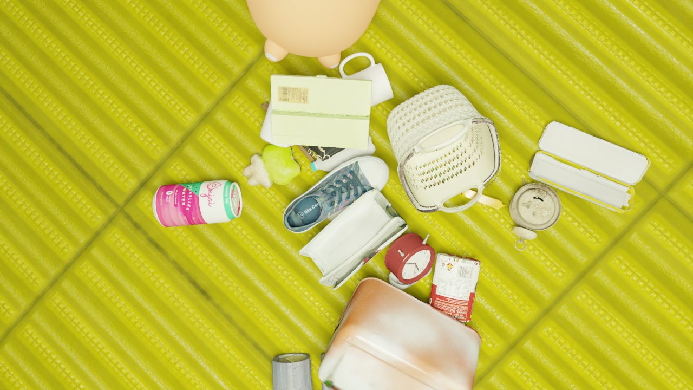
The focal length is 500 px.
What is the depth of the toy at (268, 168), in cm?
104.1
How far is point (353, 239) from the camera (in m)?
0.923
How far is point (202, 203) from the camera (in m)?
0.987
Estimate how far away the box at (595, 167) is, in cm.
98.0
